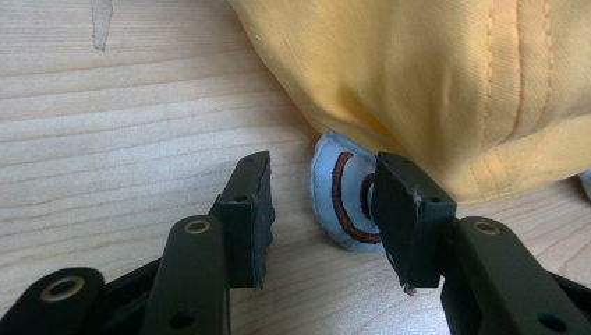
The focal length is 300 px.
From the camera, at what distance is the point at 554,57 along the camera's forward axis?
2.63 inches

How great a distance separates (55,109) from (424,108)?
13.7 cm

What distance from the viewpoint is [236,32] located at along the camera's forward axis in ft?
0.484

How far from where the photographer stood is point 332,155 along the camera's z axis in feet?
0.352

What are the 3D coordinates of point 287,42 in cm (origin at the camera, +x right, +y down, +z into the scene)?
(-0.2, -4.0, 9.6)

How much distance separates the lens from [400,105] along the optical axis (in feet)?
0.293

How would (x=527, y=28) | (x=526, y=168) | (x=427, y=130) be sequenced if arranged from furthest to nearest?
(x=526, y=168), (x=427, y=130), (x=527, y=28)

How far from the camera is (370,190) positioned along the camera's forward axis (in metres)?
0.099

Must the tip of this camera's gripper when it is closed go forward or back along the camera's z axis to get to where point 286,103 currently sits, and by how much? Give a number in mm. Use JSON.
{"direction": "forward", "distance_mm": 24}

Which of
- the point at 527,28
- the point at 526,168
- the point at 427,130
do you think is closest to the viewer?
the point at 527,28

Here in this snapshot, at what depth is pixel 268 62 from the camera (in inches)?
4.13

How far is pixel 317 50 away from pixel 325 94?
0.047ft

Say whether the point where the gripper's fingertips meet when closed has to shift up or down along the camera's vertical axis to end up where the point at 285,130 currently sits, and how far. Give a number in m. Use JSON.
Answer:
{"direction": "up", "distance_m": 0.024}

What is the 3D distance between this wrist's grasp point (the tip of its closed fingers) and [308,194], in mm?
11

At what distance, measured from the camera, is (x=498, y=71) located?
0.070 m

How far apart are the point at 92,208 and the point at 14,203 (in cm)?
2.5

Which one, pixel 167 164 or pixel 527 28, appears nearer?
pixel 527 28

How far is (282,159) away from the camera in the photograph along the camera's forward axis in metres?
0.127

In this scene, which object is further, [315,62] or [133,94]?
[133,94]

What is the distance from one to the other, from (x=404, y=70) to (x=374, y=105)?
0.051ft

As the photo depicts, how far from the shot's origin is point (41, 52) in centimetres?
12.8

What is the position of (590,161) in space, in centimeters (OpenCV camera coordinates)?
(12.0, -0.3, 12.2)

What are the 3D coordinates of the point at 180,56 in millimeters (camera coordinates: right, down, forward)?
(-53, -51, 138)

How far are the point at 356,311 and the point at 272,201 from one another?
0.051 m

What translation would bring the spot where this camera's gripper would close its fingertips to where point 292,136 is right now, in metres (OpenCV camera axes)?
(-0.011, -0.021, 0.018)

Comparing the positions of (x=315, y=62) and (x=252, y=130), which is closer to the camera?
(x=315, y=62)

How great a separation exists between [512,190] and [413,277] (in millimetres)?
75
